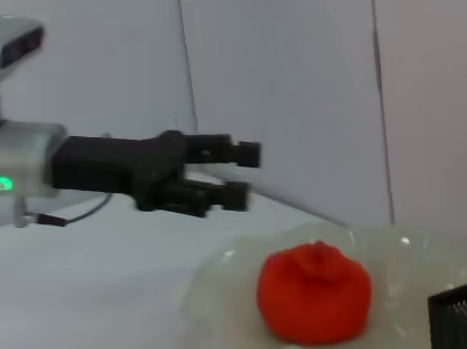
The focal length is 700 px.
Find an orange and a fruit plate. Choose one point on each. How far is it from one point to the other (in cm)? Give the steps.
Orange: at (313, 292), depth ≈ 51.0 cm
Fruit plate: at (230, 292), depth ≈ 57.8 cm
Gap across the image ≈ 5.6 cm
Depth gap = 57.8 - 51.0 = 6.8 cm
Distance = sqrt(gap across the image^2 + depth gap^2) = sqrt(5.6^2 + 6.8^2) = 8.8 cm
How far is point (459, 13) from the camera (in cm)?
55.2
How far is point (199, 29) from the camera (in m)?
0.935
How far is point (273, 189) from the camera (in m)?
0.864
